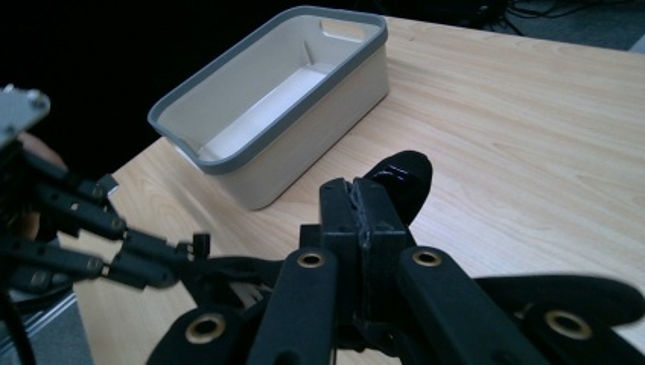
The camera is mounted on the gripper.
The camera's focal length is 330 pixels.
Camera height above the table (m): 0.271
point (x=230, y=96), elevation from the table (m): 0.037
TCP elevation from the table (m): 0.182
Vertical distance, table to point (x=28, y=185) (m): 0.186
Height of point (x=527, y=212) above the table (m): 0.000
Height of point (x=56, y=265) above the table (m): 0.162
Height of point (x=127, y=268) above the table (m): 0.140
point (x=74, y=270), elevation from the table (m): 0.156
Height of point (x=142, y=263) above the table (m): 0.135
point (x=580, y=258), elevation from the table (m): 0.000
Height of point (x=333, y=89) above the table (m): 0.072
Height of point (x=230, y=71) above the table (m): 0.065
